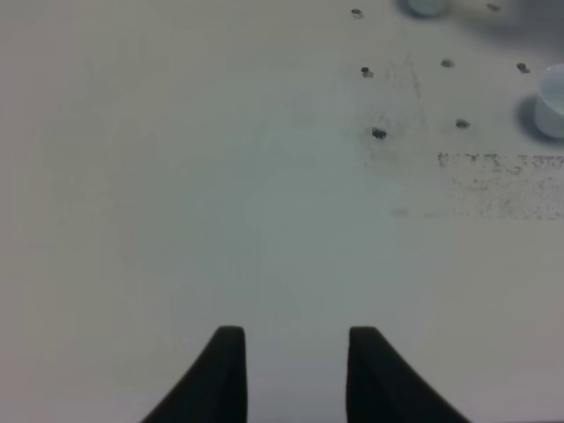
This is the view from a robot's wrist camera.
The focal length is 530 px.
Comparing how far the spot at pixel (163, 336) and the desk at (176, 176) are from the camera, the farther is the desk at (176, 176).
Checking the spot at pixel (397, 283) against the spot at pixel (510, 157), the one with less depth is the spot at pixel (397, 283).
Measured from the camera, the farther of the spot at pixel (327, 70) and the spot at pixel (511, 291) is the spot at pixel (327, 70).
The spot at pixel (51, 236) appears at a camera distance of 15 inches.
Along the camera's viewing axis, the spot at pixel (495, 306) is 14 inches out.
